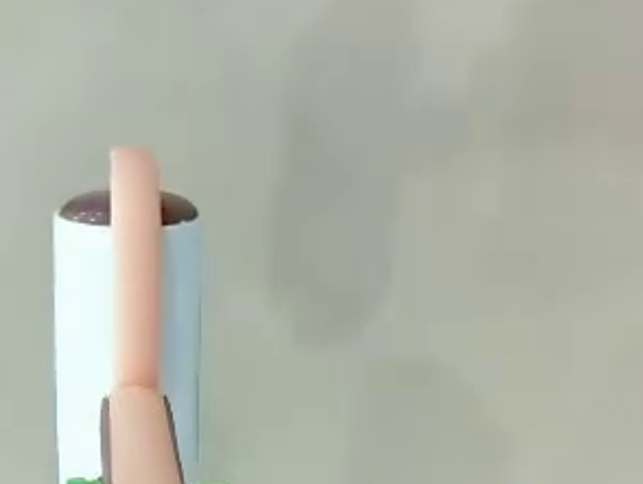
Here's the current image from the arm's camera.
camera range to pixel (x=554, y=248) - 30.0cm
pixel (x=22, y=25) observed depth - 42.2cm
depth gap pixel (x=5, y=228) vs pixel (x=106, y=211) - 24.3cm
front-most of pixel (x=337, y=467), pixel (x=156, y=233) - pixel (x=156, y=233)
